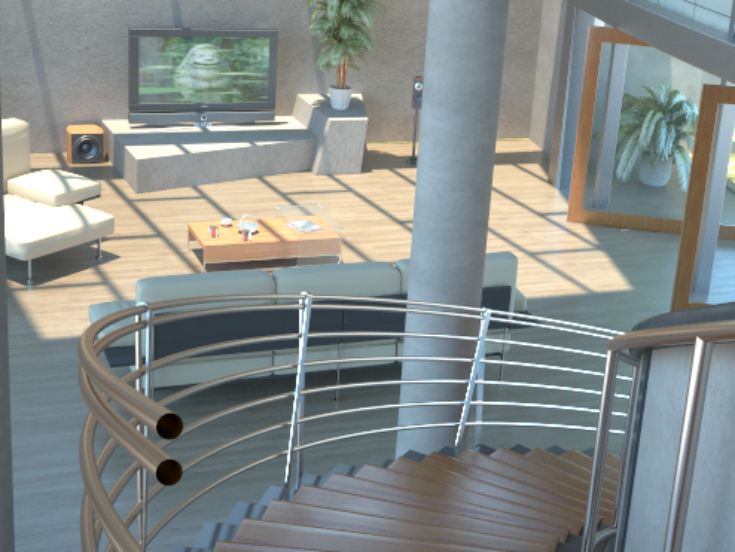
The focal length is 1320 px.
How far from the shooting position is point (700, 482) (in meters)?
2.96

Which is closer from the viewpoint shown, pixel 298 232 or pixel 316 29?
pixel 298 232

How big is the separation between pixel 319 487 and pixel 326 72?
10.6m

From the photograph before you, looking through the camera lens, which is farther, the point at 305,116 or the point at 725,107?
the point at 305,116

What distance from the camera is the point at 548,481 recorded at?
20.7 ft

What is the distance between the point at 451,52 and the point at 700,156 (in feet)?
15.6

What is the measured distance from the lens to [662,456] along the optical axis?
10.9 ft

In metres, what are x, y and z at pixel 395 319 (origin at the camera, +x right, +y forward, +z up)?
(0.19, 8.97, -0.29)

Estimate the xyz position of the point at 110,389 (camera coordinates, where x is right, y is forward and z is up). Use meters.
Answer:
(-0.24, 1.26, -0.11)

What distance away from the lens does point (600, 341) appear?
405 inches

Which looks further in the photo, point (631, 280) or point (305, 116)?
point (305, 116)

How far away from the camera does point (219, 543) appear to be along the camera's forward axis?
12.5ft

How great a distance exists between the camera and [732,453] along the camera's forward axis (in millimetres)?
2758

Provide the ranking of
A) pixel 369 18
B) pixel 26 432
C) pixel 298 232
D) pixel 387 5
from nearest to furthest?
pixel 26 432
pixel 298 232
pixel 369 18
pixel 387 5

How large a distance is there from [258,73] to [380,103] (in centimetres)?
170

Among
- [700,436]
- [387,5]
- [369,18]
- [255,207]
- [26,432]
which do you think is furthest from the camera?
[387,5]

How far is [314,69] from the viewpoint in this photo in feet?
49.1

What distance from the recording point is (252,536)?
4.10m

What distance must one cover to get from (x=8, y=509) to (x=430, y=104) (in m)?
2.72

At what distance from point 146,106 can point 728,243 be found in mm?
6468

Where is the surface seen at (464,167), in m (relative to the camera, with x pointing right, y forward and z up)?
(0.47, 6.36, 0.53)

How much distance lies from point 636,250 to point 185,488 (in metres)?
6.02

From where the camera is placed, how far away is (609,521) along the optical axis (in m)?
5.73
